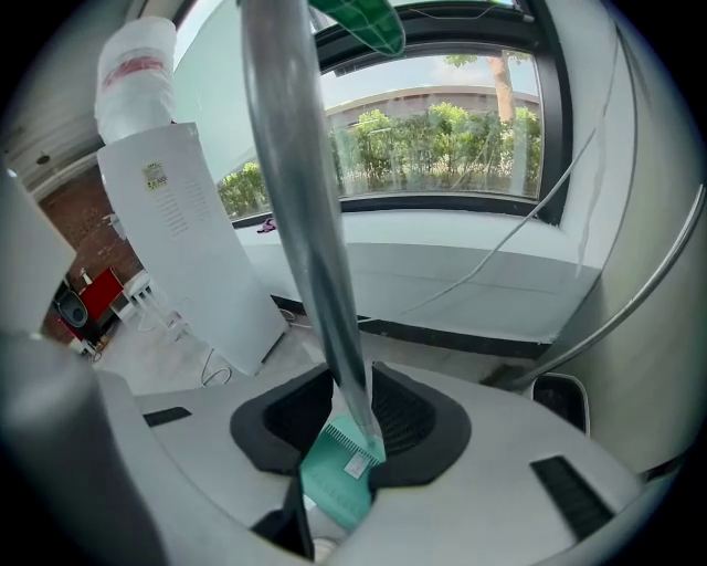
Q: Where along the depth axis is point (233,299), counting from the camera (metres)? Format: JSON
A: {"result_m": 0.466}
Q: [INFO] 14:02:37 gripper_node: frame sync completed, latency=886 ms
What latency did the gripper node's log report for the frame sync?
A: 886 ms
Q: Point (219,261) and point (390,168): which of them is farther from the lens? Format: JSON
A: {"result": "point (390,168)"}
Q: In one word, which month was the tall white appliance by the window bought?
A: Unknown
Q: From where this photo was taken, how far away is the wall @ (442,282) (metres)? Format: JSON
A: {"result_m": 0.384}
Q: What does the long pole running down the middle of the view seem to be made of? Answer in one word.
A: Metal
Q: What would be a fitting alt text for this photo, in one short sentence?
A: A gripper holds a metal pole above a green dustpan-like object in a room with a wide window.
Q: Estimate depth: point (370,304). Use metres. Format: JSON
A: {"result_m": 0.534}
